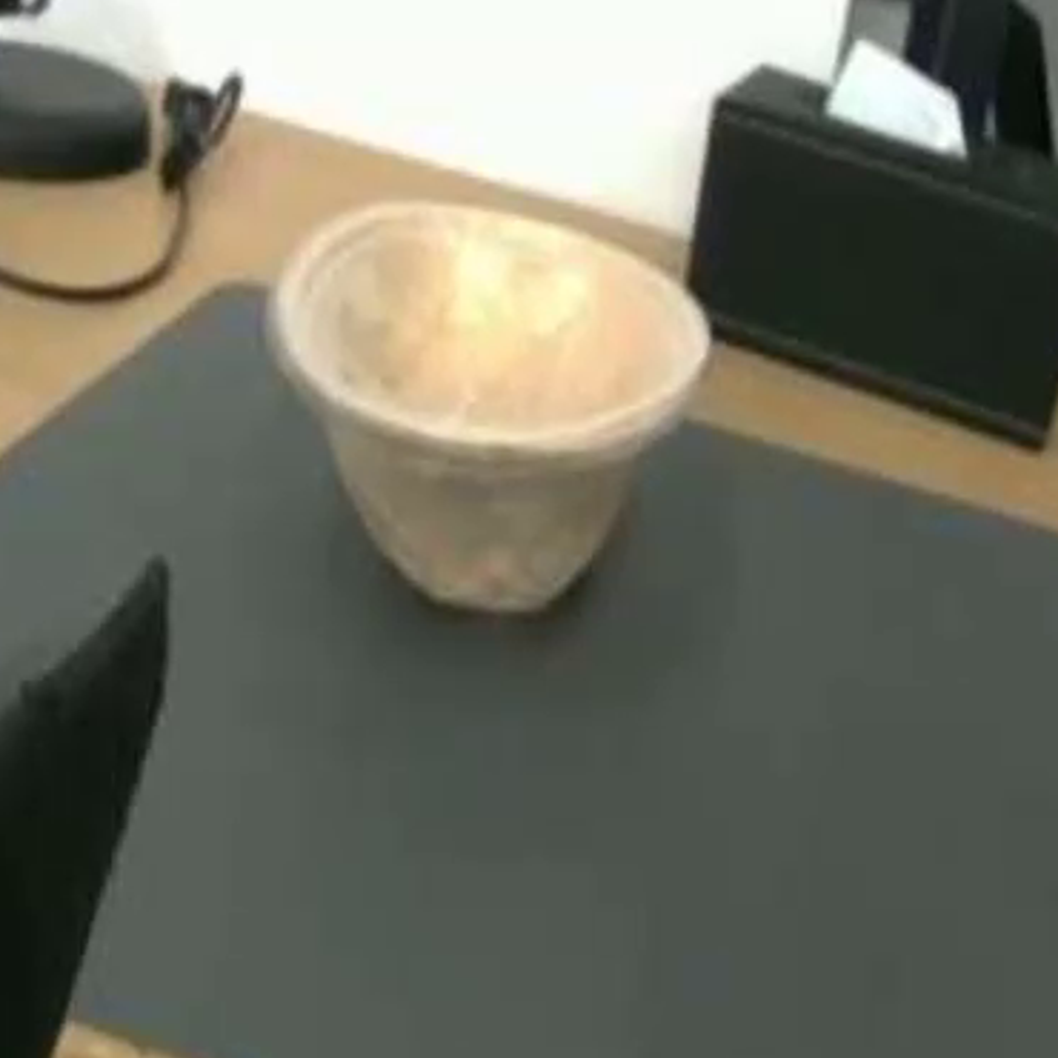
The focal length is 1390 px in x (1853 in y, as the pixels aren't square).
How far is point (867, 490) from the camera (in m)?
0.623
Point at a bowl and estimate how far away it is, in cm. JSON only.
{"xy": [493, 361], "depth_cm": 55.2}
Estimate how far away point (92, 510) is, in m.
0.484
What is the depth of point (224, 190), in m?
0.786
